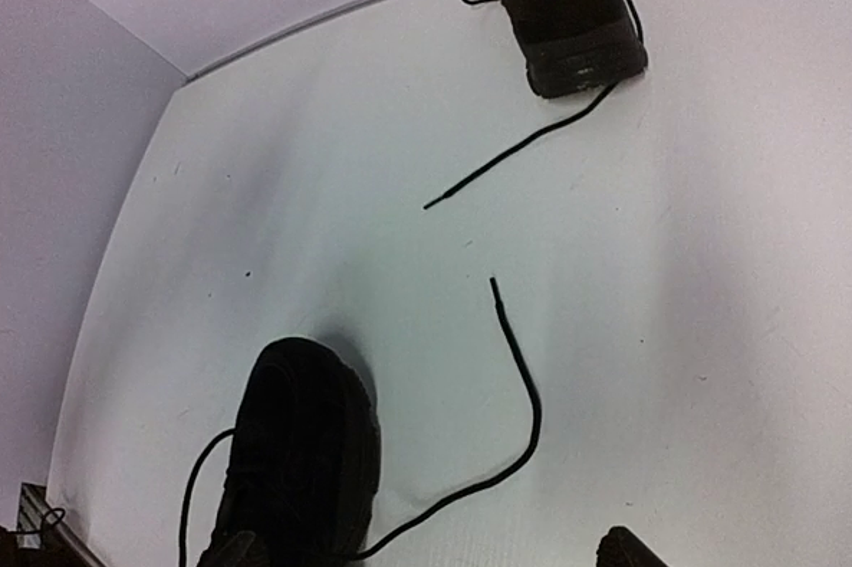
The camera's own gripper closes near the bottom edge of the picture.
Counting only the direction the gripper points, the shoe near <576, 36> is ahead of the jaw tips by 264 millimeters.
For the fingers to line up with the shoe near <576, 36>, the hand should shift 90 millimeters to the right.
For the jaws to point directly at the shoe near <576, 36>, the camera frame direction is up.
